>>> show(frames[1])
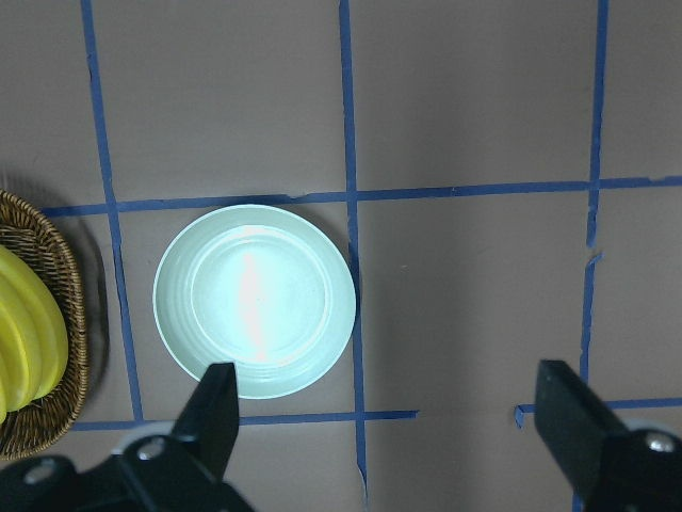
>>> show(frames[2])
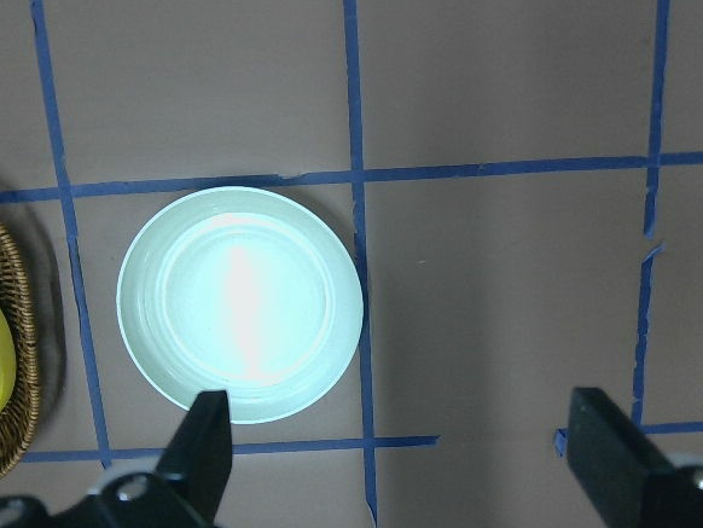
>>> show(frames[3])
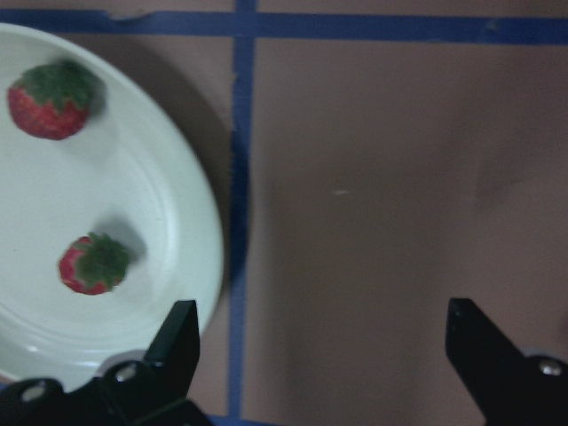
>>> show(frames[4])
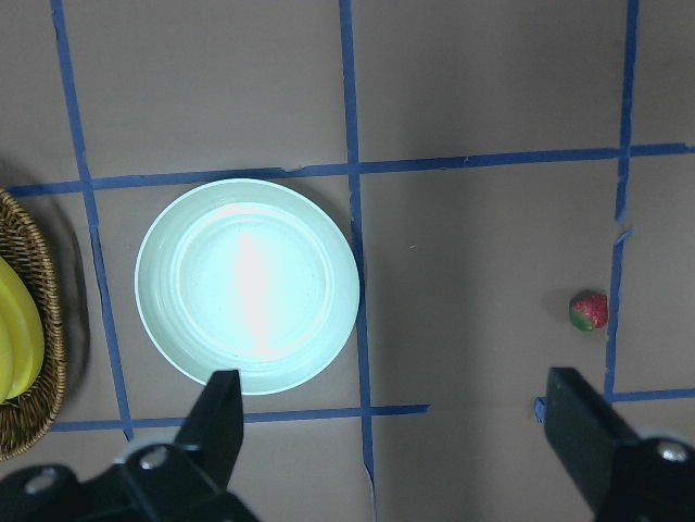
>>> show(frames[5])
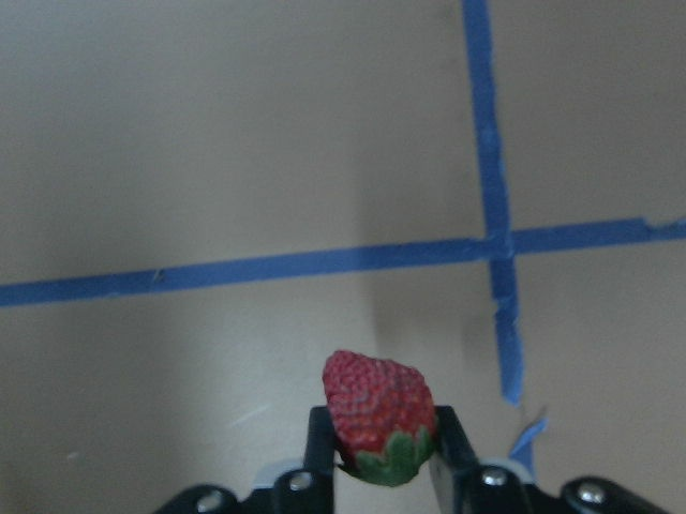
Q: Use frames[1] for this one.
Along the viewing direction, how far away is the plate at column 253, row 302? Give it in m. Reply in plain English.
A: Roughly 0.507 m.
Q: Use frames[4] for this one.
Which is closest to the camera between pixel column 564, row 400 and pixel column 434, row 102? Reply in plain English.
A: Should be pixel column 564, row 400.
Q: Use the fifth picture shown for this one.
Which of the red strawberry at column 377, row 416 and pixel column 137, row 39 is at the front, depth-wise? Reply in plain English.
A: the red strawberry at column 377, row 416
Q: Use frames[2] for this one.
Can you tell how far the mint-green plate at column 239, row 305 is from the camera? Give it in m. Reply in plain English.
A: Depth: 0.474 m.
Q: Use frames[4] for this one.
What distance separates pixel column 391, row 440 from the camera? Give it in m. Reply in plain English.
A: Somewhere near 0.510 m.
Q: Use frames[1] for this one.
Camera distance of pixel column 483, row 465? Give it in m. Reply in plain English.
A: It's 0.551 m away.
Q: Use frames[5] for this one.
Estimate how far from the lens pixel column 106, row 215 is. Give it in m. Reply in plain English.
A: 0.206 m.
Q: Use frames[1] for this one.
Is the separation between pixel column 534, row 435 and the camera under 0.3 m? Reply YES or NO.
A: NO.
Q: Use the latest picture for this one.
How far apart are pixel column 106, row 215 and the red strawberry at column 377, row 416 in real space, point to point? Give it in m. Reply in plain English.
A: About 0.142 m, straight-line.
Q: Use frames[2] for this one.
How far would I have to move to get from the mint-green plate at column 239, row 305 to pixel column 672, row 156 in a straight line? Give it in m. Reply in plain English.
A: Straight line: 0.374 m.
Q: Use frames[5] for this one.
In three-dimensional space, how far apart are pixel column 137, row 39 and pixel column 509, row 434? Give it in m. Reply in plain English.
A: Just about 0.216 m.
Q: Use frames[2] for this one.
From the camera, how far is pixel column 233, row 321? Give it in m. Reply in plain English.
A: 0.477 m or so.
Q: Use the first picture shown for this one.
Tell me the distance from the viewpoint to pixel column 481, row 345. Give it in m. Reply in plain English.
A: It's 0.523 m away.
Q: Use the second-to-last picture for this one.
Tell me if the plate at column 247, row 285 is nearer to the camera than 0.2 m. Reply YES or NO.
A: NO.
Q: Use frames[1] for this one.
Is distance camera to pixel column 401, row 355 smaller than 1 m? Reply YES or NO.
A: YES.
